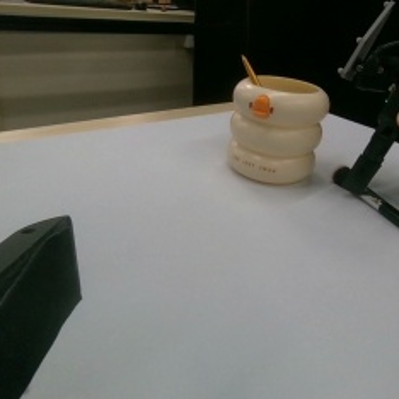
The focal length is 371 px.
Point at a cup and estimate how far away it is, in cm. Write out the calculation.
Position in the image: (277, 131)
Opposite edges: (233, 114), (320, 137)
Size in the image = √((320 - 233)² + (137 - 114)²) = 90 px
Physical size ≈ 9.6 cm
Depth = focal length · physical size / size in the image = 371 · 9.6 / 90 = 39.6 cm
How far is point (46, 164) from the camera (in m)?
0.392
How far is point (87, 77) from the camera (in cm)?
159.4
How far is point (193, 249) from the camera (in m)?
0.290
